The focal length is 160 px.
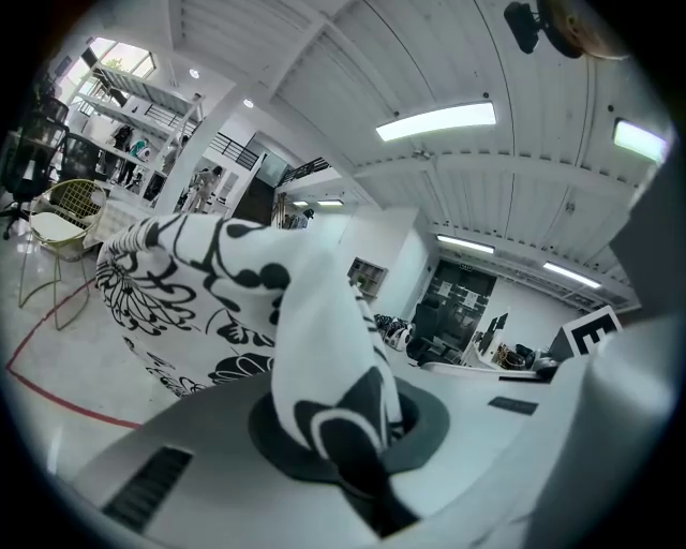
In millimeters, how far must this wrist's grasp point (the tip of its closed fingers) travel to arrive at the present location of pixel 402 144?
2757

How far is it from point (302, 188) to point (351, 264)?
10.195 feet

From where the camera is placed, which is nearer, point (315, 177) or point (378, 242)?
point (378, 242)

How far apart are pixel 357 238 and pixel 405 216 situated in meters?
1.331

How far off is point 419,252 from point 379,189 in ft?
5.969

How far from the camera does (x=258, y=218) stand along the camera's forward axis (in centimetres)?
511.6

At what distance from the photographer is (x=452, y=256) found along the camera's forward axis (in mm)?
4424

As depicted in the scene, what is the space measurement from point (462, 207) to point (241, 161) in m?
8.531

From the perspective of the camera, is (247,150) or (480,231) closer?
(480,231)

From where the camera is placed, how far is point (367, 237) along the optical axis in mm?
3958

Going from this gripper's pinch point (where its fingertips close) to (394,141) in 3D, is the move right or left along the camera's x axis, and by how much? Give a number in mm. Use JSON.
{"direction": "right", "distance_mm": 772}

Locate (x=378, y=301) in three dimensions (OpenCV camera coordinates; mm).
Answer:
(803, 648, 3361)

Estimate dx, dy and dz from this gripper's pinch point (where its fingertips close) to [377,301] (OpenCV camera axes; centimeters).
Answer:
(76.5, 58.9, 322.1)

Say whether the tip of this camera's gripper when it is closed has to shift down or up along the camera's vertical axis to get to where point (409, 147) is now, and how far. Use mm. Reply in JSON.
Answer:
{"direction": "up", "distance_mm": 1845}

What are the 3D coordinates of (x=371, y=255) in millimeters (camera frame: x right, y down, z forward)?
(702, -365, 3707)

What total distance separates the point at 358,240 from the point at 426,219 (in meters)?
1.754

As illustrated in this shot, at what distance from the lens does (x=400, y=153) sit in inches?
83.09

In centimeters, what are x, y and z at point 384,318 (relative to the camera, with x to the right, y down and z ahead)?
(90.1, 99.7, 325.2)

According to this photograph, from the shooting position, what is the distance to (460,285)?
4418 millimetres

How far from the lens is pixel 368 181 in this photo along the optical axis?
10.633 ft

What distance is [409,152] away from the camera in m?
2.001

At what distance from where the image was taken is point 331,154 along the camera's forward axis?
259.4 centimetres

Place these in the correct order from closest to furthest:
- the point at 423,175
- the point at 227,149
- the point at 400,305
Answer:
1. the point at 423,175
2. the point at 400,305
3. the point at 227,149

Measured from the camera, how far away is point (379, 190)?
3.375 meters

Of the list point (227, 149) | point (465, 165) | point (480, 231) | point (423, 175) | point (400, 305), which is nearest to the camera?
point (465, 165)

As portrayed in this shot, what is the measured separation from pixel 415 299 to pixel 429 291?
29.86 inches

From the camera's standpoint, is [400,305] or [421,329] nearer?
[421,329]
